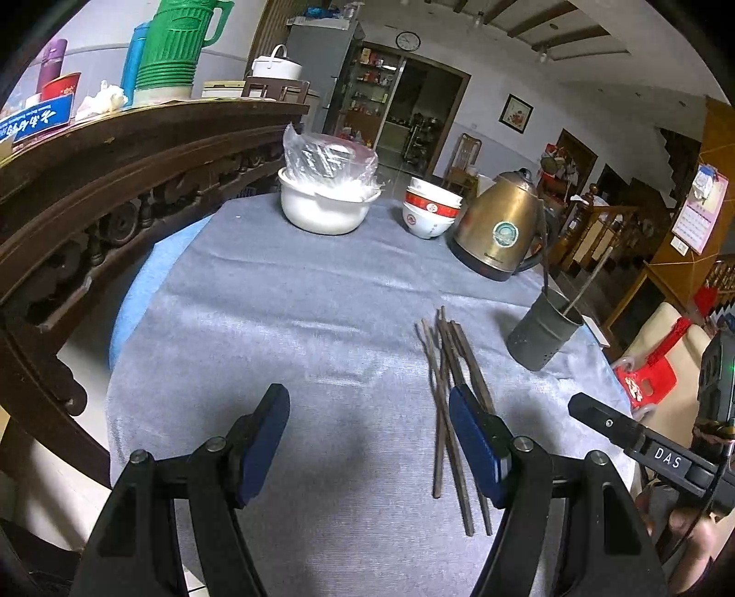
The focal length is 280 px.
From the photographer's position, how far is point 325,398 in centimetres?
23.9

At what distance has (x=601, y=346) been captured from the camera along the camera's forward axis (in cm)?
144.4

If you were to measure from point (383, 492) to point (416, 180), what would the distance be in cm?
52.6

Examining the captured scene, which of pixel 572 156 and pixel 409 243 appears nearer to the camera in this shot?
pixel 409 243

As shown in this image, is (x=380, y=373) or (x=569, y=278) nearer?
(x=380, y=373)

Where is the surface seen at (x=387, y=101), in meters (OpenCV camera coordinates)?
(0.330, -3.358, 3.490)

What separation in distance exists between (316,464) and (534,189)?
1.891 feet

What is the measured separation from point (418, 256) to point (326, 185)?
0.21 m

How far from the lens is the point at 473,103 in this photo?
10.684 ft

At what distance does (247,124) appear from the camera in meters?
0.44

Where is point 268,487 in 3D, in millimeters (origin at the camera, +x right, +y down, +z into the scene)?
(-71, 124, 167)

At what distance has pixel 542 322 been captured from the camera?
12.50 inches

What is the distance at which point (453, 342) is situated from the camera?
1.120ft

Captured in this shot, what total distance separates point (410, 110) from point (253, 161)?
4512 millimetres

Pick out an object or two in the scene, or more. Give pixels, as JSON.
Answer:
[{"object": "carved dark wood rail", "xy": [115, 183]}]

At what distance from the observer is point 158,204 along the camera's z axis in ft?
1.01

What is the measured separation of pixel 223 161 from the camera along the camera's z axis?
0.43m

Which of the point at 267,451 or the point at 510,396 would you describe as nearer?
the point at 267,451
